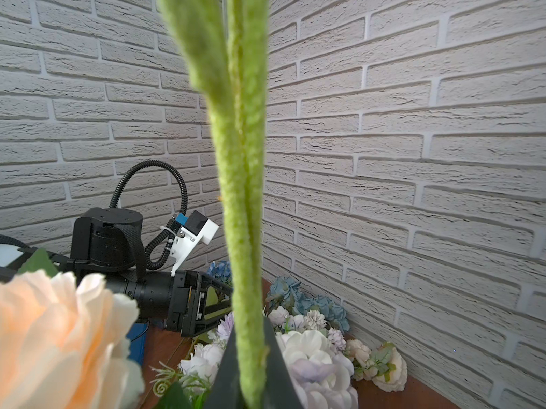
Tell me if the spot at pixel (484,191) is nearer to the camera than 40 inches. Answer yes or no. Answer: Yes.
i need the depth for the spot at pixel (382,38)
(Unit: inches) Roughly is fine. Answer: 19 inches.
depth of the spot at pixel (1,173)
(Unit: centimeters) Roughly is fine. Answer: 45 centimeters.
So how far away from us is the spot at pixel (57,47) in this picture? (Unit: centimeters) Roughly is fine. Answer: 48 centimeters.
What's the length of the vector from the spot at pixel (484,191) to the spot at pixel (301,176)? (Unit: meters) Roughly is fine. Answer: 0.40 meters.
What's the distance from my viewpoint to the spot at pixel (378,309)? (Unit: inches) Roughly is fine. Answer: 24 inches.
